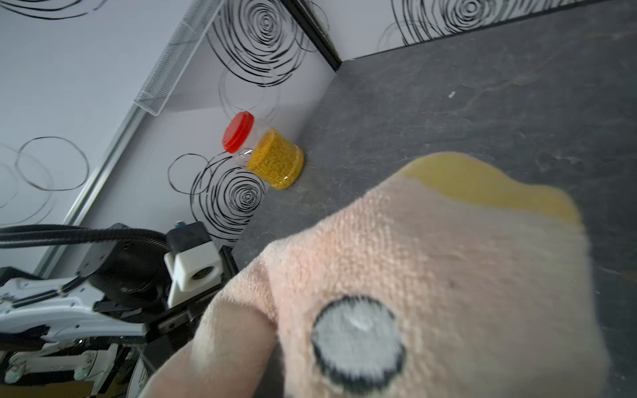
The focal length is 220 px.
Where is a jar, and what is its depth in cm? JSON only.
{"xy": [262, 151], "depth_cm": 57.6}
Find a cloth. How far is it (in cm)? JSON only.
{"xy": [386, 289], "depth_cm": 5.5}
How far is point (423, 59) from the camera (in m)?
0.491
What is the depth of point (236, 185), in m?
0.755
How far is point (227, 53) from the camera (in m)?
0.633
